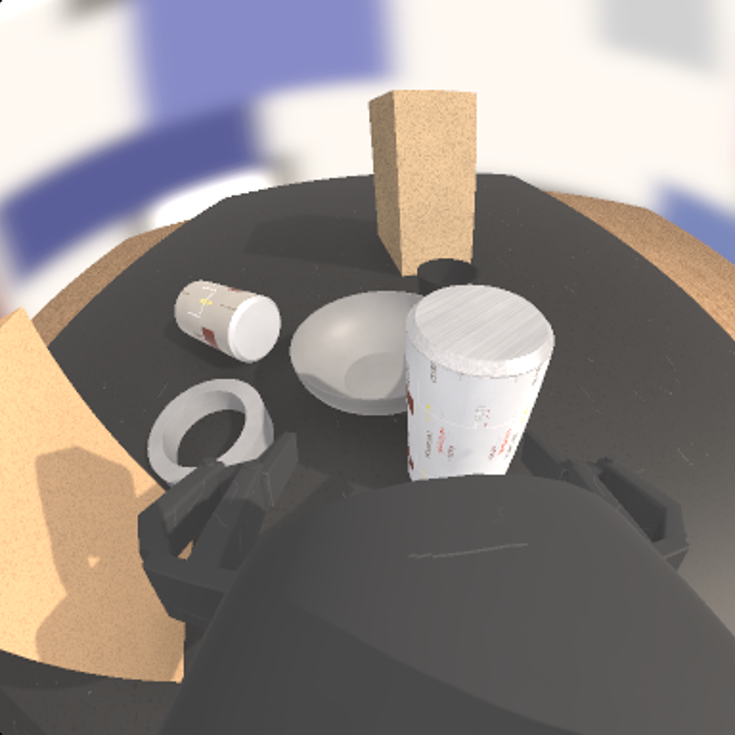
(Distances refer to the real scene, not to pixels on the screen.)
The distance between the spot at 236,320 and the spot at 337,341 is 9.6 cm.
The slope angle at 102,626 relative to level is 90°.
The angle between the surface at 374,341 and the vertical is 58°.
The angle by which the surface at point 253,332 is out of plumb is 0°.
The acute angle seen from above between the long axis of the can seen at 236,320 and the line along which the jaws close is 30°.
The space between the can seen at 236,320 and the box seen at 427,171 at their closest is 17.9 cm.
